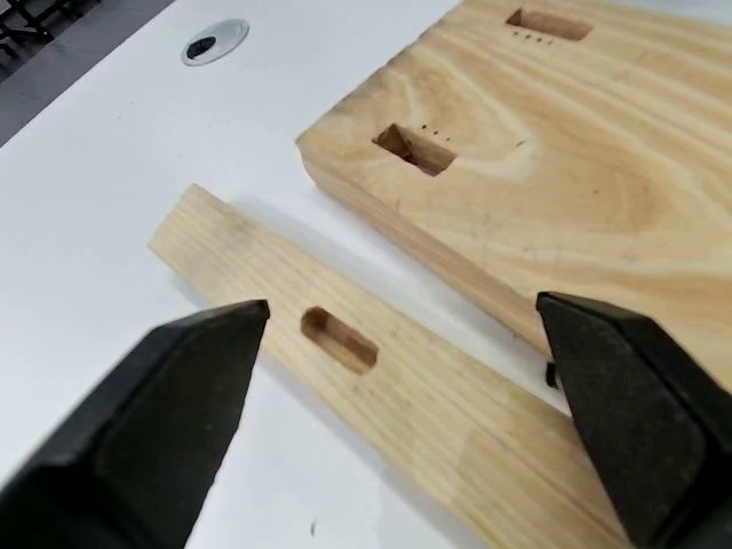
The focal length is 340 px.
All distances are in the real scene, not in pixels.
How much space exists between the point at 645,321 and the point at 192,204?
208 millimetres

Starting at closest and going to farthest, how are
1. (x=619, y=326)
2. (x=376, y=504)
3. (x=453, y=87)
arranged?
(x=619, y=326)
(x=376, y=504)
(x=453, y=87)

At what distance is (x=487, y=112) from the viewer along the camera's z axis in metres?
0.16

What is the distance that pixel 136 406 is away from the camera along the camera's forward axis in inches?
2.13

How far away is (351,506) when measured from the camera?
124 millimetres

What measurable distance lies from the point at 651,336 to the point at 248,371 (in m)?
0.09

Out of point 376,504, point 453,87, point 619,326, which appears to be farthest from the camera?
point 453,87

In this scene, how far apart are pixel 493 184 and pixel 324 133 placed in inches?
3.67

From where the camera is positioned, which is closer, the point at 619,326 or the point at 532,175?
the point at 619,326

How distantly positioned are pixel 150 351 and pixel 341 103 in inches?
6.72

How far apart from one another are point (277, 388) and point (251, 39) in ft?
1.07

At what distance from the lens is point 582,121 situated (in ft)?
0.48

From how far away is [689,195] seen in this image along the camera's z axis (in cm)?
12.3

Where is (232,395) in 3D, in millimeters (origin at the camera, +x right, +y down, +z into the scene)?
(-34, 24, 82)

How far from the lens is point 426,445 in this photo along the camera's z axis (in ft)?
0.36

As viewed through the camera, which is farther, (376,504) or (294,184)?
(294,184)

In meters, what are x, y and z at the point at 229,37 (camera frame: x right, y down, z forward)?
(-0.136, -0.237, 0.321)

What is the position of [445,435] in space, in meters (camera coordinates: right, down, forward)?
(0.022, 0.045, 0.108)

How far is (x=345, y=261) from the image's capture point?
0.17 meters

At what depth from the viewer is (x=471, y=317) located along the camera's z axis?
0.14 meters

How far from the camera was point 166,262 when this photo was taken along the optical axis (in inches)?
7.06

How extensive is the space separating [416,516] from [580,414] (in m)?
0.07

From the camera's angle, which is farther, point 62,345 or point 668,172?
point 62,345
